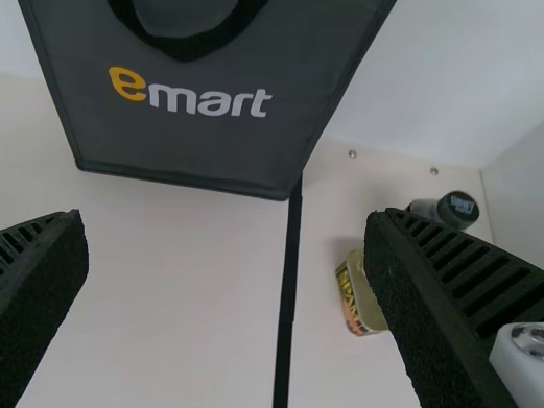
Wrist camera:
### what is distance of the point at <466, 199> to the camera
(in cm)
around 44.2cm

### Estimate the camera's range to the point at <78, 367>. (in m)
around 0.430m

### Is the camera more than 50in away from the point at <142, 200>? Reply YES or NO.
NO

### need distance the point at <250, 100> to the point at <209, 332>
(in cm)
around 26.8cm

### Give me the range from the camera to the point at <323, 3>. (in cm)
around 29.6cm

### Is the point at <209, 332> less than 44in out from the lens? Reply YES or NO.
YES

